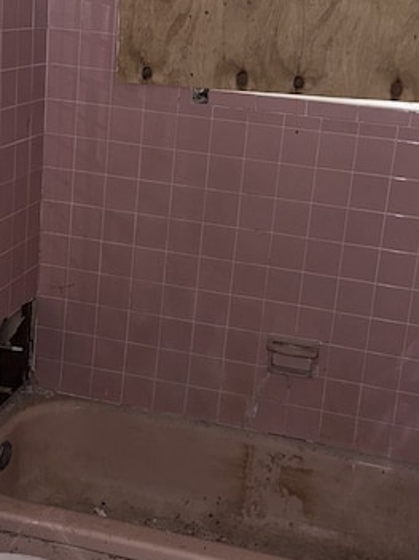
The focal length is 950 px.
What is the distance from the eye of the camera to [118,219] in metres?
3.14

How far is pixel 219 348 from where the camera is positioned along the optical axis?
3173 mm

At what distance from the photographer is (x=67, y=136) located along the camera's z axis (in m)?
3.11

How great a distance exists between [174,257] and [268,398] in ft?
1.83

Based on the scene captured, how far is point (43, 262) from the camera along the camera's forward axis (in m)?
3.24

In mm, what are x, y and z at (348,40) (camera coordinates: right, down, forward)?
(411, -709, 2797)

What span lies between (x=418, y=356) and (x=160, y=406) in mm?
888

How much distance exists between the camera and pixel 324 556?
3.06 meters

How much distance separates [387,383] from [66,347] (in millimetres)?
1098

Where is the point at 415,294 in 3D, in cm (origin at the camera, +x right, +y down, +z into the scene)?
(64, 4, 296)

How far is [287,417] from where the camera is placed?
3.18 m

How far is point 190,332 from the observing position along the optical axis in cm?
318

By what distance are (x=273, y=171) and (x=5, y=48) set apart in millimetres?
891

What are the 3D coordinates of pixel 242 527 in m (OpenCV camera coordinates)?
(0.11, 0.80, 3.17)

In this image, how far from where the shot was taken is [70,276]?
324cm

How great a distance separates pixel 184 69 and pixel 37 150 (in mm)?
557

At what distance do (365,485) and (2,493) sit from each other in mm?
1137

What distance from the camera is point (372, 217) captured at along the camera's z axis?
2.93m
